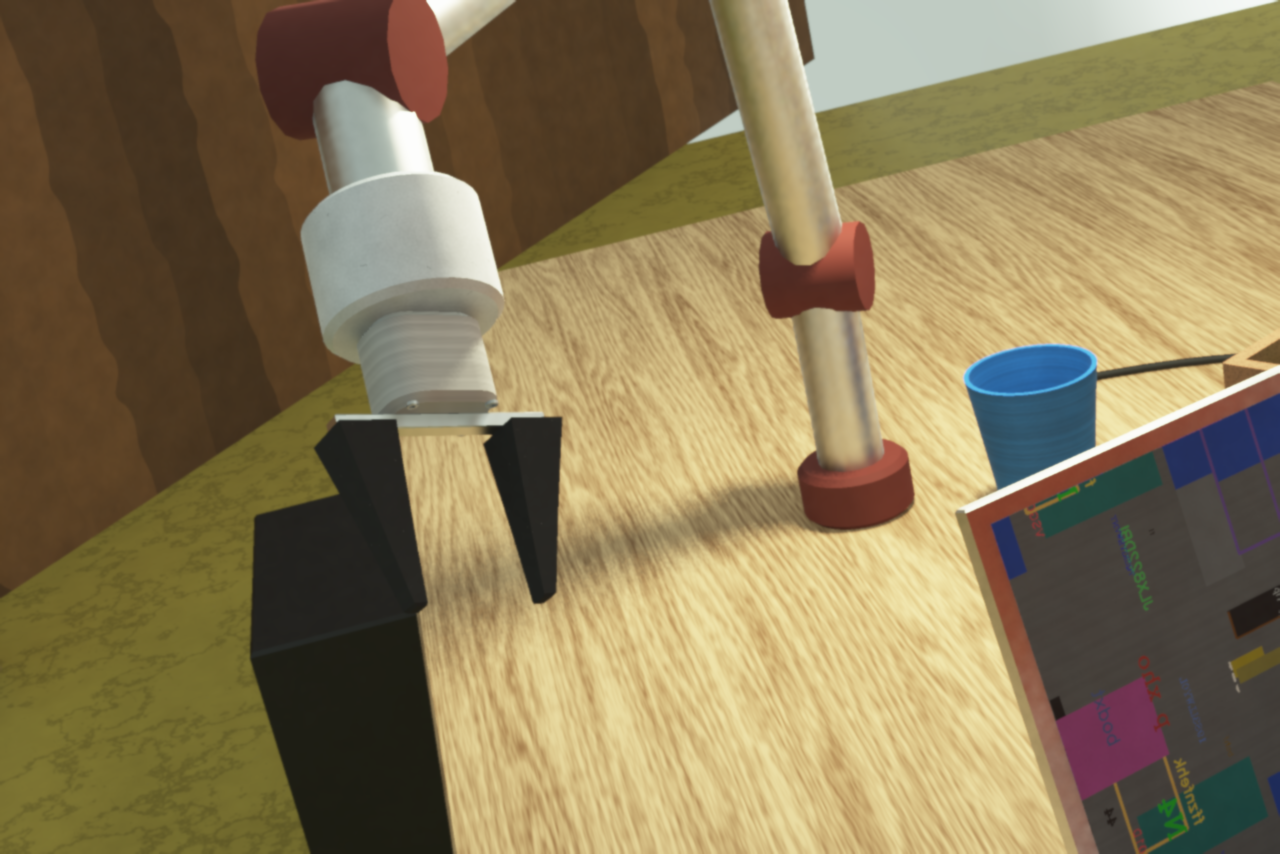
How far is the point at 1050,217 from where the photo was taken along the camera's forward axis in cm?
176.4

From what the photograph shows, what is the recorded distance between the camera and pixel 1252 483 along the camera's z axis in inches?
32.70

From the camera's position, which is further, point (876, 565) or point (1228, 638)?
point (876, 565)

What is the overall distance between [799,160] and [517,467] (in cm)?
45.8

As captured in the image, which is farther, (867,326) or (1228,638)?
(867,326)

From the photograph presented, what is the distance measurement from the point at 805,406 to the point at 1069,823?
701mm

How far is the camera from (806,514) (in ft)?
4.20

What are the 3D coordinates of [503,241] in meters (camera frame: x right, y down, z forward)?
(-0.330, -0.449, 4.870)

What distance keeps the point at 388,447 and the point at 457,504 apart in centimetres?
70.0

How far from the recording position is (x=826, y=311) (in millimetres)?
1217

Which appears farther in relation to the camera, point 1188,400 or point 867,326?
point 867,326

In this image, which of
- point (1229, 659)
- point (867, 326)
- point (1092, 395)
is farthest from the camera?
point (867, 326)

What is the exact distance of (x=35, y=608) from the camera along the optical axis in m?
3.47

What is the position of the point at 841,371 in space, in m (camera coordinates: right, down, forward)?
(0.123, -0.034, 1.231)

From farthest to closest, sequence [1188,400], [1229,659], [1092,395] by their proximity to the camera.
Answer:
1. [1188,400]
2. [1092,395]
3. [1229,659]

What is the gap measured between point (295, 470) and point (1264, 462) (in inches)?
123.91

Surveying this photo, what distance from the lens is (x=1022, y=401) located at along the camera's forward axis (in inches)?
46.12

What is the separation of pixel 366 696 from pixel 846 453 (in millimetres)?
890

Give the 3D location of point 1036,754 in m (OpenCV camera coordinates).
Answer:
(0.156, 0.129, 0.792)

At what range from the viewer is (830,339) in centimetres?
122.4

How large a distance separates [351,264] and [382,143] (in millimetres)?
58

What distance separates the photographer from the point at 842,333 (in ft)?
4.01

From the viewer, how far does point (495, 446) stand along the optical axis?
30.51 inches
